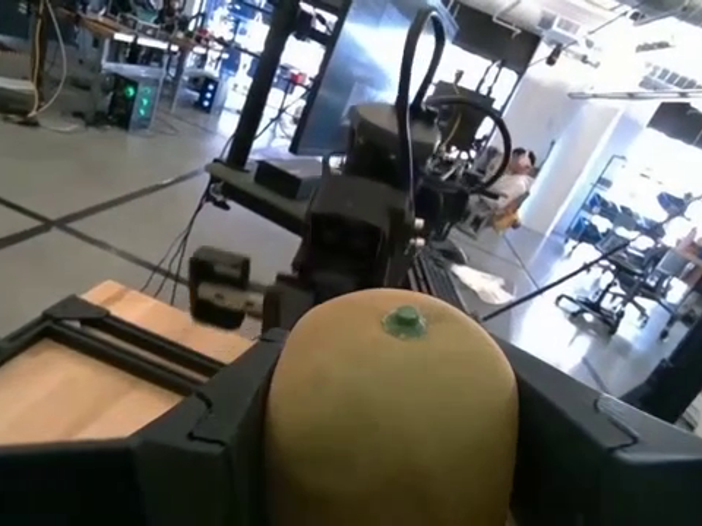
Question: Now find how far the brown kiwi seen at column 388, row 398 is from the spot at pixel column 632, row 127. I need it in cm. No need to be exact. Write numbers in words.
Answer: five hundred sixty-five centimetres

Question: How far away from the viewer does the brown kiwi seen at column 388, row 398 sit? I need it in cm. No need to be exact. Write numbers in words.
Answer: eight centimetres

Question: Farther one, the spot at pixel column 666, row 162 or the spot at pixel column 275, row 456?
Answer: the spot at pixel column 666, row 162

